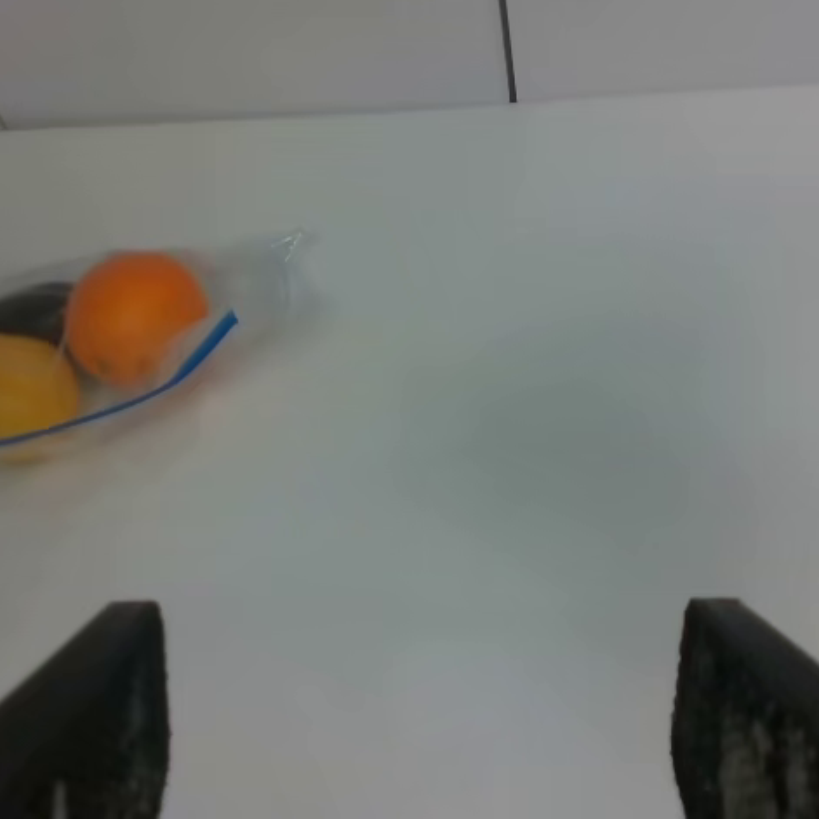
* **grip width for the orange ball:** 8 cm
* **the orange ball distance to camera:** 55 cm
